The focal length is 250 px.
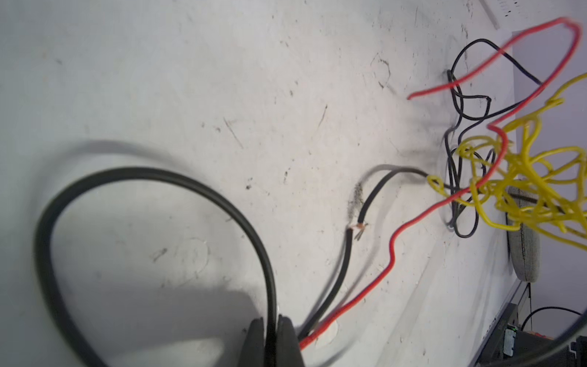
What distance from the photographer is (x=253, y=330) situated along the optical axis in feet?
0.27

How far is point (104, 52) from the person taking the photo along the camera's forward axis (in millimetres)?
66

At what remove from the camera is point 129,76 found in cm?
7.0

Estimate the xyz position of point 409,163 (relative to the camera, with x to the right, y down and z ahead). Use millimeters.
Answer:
(87, -14, 199)

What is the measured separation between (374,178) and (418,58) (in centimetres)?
12.1

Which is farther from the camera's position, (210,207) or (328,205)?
(328,205)

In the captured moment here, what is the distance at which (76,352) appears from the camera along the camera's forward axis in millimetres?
58

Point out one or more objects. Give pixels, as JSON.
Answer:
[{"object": "yellow knot", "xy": [528, 182]}, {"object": "black cable", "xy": [154, 174]}, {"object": "red cable", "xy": [393, 251]}]

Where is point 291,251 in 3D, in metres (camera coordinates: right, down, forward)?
(-0.002, 0.029, 0.111)

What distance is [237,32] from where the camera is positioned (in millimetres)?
97

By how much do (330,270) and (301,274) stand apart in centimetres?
2.1

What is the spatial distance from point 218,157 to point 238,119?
0.02 meters

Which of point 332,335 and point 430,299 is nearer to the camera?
point 332,335

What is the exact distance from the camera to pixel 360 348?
0.14 m

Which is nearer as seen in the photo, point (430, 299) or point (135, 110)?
point (135, 110)

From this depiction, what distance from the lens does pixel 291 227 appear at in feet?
0.37

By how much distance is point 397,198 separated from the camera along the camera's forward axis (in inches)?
7.17

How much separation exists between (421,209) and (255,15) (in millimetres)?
181
